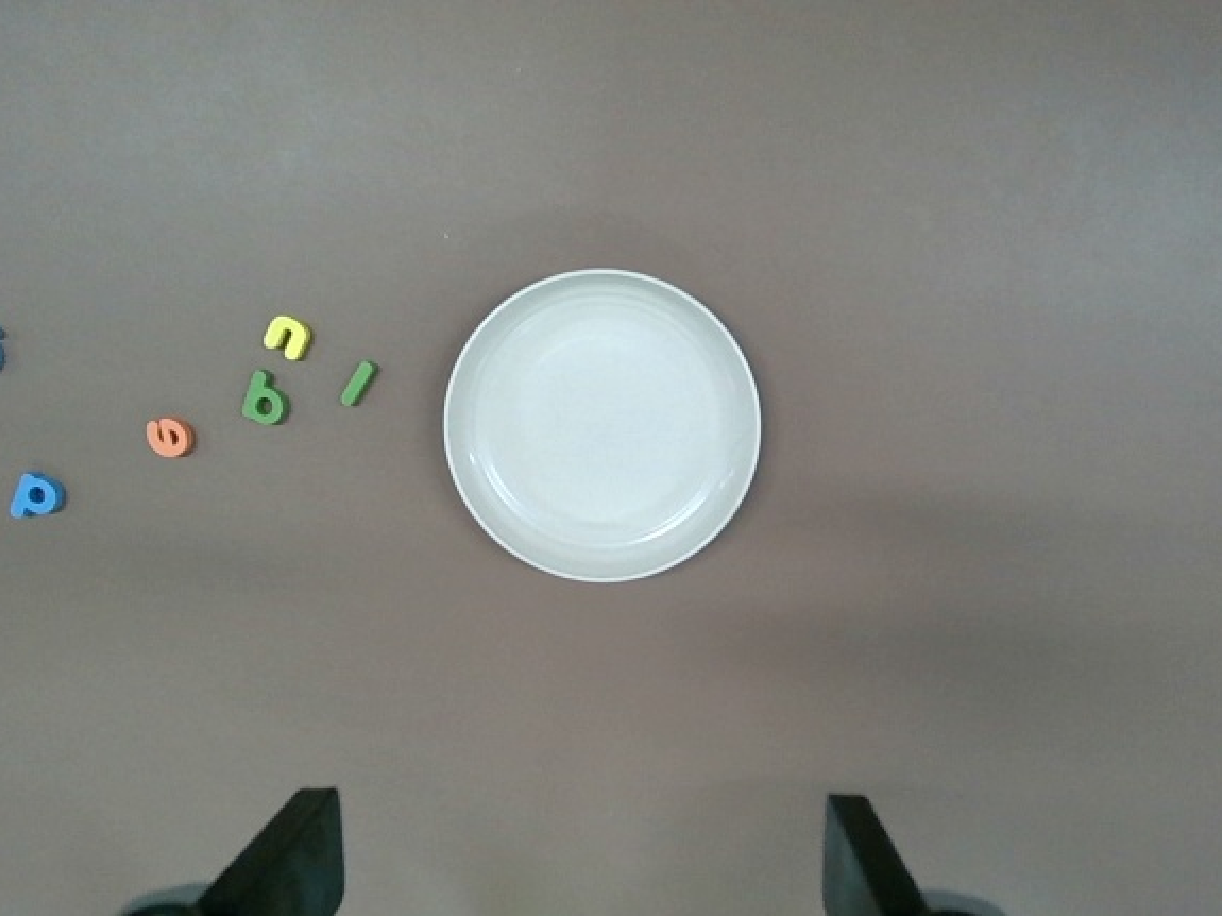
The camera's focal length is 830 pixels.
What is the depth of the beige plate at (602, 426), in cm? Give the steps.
True size ≈ 20.0 cm
Opposite edges: (443, 426), (761, 426)
Size in the image = 761 - 443 = 318 px
Depth = focal length · true size / size in the image = 830 · 20.0 / 318 = 52.2 cm
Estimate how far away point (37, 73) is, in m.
0.483
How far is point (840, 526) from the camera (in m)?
0.560
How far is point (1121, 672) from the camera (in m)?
0.590
